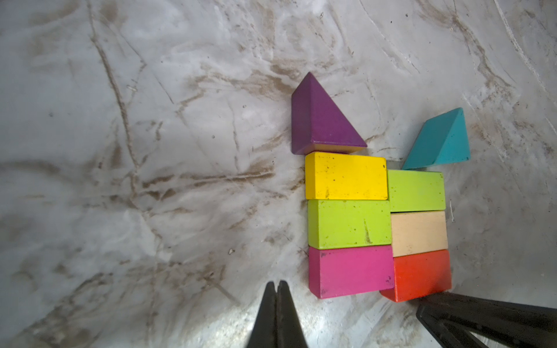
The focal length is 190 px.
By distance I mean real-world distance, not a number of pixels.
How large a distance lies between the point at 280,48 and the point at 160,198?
0.127 m

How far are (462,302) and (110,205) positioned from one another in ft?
0.775

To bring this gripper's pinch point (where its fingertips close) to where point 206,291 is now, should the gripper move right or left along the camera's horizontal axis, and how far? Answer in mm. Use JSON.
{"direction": "left", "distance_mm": 41}

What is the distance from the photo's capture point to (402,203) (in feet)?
0.487

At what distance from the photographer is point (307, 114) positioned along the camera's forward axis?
11.9 centimetres

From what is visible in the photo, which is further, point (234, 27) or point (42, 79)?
point (234, 27)

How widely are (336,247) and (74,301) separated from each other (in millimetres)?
144

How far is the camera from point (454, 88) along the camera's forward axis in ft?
0.663

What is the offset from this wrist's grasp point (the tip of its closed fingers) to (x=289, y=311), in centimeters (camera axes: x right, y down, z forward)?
(0.5, -0.4, -2.1)

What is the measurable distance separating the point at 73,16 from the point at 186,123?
0.077 m

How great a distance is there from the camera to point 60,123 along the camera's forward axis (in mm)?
102

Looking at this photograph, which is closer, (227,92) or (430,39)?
(227,92)

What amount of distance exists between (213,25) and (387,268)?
19.7 cm

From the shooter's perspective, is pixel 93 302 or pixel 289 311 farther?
pixel 93 302

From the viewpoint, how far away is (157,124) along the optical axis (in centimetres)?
11.5

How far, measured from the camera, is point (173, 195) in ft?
0.376

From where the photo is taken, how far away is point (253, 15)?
0.140 metres

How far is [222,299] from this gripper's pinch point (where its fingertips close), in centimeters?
4.2

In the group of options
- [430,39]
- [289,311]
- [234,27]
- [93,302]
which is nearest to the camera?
[289,311]

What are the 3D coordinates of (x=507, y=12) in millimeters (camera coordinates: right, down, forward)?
(290, -198, 246)

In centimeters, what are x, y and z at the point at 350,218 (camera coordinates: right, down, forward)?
(5.1, 2.4, 13.3)

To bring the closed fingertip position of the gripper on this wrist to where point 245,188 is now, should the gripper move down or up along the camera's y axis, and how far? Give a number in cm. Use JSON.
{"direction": "up", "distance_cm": 4.6}

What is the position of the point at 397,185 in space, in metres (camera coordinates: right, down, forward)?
(0.092, 0.003, 0.148)

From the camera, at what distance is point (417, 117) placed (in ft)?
0.597

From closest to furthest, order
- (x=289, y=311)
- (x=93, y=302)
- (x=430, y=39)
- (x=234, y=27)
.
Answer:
(x=289, y=311) < (x=93, y=302) < (x=234, y=27) < (x=430, y=39)

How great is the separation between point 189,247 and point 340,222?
0.312ft

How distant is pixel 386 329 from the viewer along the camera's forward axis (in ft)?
0.499
